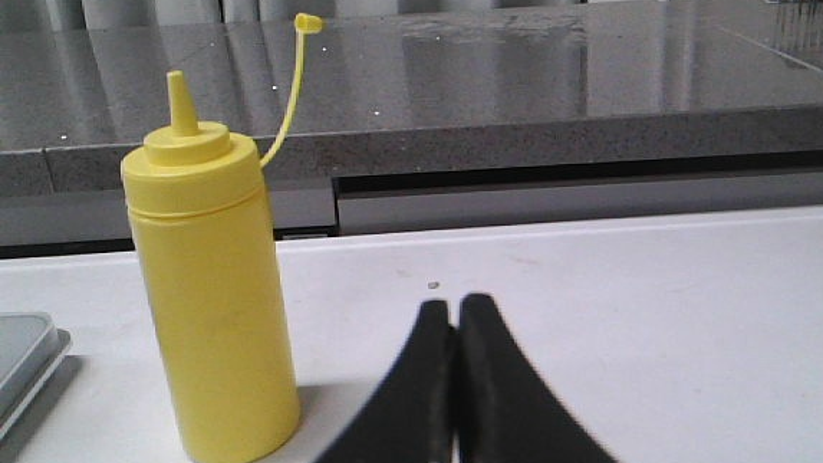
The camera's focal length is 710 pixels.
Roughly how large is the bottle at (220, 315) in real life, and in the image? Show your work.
Real span ≈ 20.0 cm
Opposite edges: (169, 73), (252, 460)
Span in the image = √((252 - 169)² + (460 - 73)²) = 396 px
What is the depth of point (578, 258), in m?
0.550
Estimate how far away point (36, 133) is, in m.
0.613
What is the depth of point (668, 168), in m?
0.620
